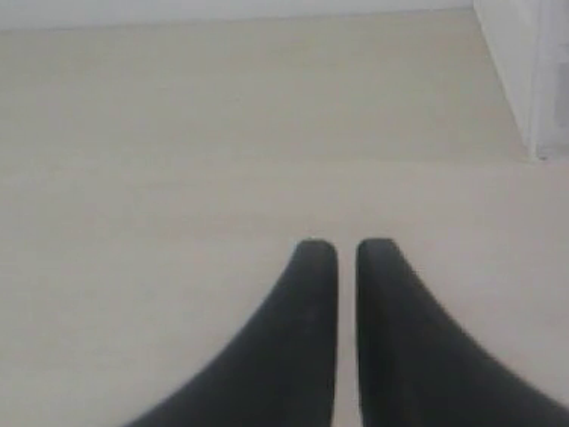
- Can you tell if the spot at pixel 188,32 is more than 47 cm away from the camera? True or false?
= true
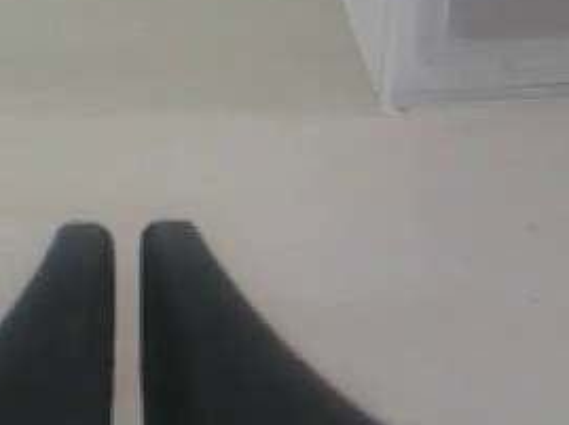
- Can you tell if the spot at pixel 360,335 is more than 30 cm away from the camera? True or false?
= true
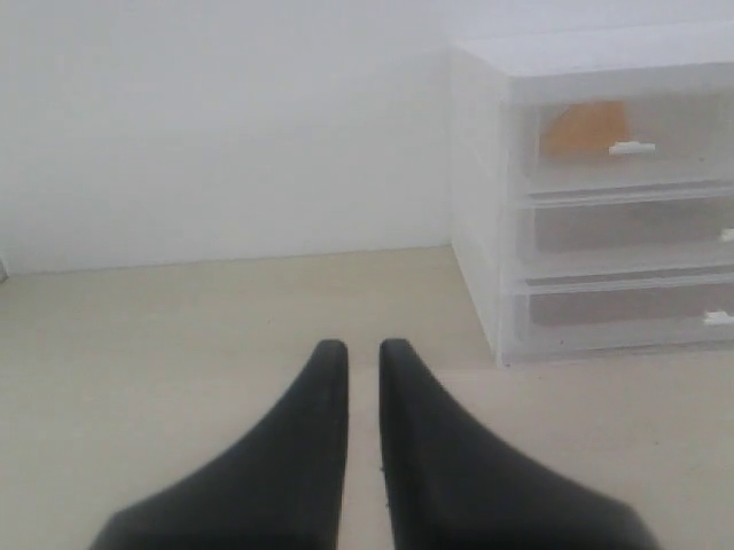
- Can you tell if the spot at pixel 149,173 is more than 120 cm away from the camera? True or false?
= false
